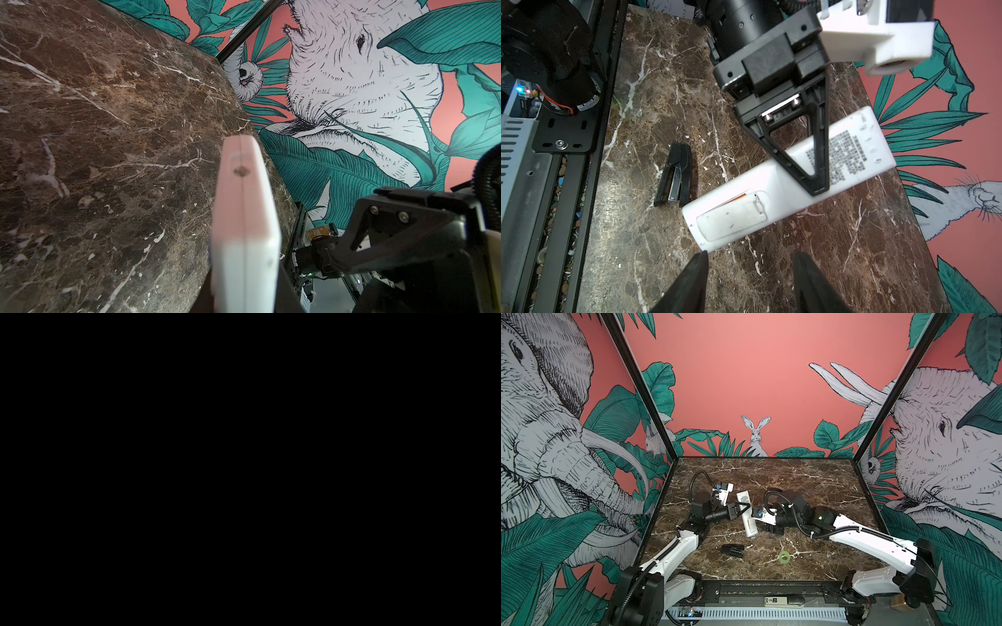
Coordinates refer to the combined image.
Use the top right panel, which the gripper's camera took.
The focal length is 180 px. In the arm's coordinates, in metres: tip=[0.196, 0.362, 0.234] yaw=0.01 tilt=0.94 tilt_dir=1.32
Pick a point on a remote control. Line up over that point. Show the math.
Remote control: pixel (774, 190)
Going straight down, the gripper lands at: (703, 252)
Offset right in the image ≈ 0.033 m
Offset up in the image ≈ 0.048 m
Image right, in the arm's axes = (cos(yaw), sin(yaw)) = (cos(0.01), sin(0.01)) = (1.000, 0.010)
Image up, in the arm's axes = (-sin(yaw), cos(yaw)) = (-0.010, 1.000)
Move = offset right × image right + offset up × image up = 0.033 × (1.000, 0.010) + 0.048 × (-0.010, 1.000) = (0.033, 0.048) m
Target = tip + move = (0.196, 0.362) + (0.033, 0.048) = (0.229, 0.410) m
Distance to move = √(0.033² + 0.048²) = 0.058 m
Lined up already (within 0.02 m)? 0.058 ≥ 0.02, so no
